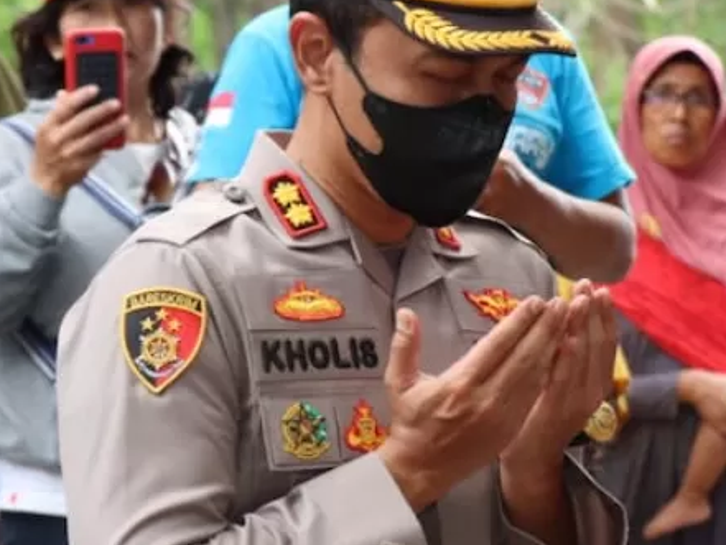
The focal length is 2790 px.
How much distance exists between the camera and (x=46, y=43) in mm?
5703

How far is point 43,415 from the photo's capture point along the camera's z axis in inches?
215

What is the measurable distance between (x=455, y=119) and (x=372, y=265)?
0.68 ft

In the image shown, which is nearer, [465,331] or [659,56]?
[465,331]

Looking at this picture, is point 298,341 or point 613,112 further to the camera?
point 613,112

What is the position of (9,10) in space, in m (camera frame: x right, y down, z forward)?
(-1.73, -1.28, 13.74)

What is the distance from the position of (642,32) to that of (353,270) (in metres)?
12.4

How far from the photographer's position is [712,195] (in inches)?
286

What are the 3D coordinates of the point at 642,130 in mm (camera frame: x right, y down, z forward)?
(743, -376, 7407)

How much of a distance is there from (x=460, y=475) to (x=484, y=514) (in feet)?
0.80

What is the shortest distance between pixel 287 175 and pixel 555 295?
1.10 feet

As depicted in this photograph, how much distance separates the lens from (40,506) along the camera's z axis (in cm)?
537

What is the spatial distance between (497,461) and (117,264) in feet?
1.56

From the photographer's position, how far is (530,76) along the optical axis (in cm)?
491

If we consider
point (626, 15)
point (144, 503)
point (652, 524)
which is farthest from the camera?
point (626, 15)

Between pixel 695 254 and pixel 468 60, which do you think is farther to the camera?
pixel 695 254

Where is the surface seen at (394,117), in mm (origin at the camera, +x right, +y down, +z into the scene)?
(34, -167, 3016)

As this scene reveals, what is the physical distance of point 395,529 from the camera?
110 inches

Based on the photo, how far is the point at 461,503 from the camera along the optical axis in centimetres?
305

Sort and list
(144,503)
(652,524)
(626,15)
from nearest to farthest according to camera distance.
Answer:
1. (144,503)
2. (652,524)
3. (626,15)

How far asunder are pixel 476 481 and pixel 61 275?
8.11 ft

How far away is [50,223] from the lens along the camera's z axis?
208 inches

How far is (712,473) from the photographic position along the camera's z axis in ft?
22.0
